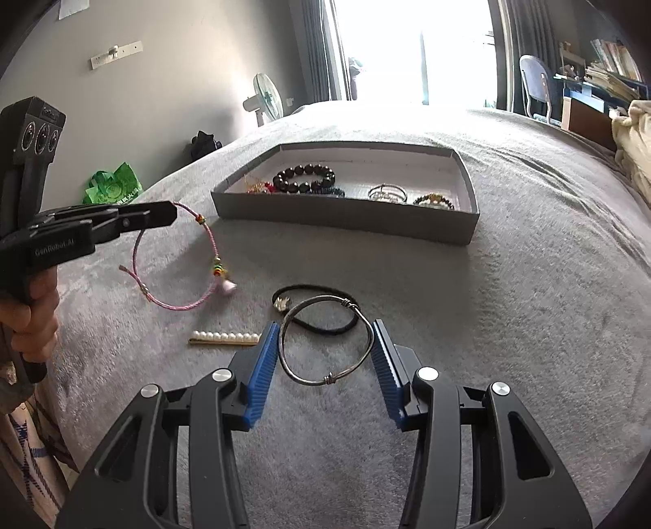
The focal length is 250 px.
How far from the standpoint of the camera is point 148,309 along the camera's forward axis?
18.2 cm

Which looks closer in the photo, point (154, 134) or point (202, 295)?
point (202, 295)

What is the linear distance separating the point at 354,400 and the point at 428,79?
283.4 centimetres

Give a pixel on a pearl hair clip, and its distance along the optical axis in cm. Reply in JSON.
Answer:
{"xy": [224, 338], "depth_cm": 15.5}

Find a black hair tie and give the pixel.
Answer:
(322, 309)

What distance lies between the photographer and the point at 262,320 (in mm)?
170

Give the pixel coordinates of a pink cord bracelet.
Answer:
(212, 252)

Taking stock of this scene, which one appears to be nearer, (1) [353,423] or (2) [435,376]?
(2) [435,376]

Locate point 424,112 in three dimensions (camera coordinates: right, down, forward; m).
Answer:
(0.357, -0.542, 0.701)

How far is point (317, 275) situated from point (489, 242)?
166 mm

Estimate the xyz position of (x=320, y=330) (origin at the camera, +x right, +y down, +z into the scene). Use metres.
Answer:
(-0.001, 0.041, 0.158)

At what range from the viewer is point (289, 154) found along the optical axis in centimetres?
40.2

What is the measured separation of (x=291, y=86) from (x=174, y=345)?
2656mm

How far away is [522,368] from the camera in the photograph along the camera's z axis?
0.111m

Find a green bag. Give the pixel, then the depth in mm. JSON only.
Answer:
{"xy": [116, 187], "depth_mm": 925}

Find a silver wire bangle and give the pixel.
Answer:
[326, 342]

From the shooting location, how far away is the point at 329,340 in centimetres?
15.3

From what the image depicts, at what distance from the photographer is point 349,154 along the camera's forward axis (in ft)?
1.216

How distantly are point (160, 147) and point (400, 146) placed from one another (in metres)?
1.490

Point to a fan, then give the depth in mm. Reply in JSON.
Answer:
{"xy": [267, 100], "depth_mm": 1493}

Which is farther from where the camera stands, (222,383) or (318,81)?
(318,81)

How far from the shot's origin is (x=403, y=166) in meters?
0.345

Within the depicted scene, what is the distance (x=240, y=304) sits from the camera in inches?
7.25
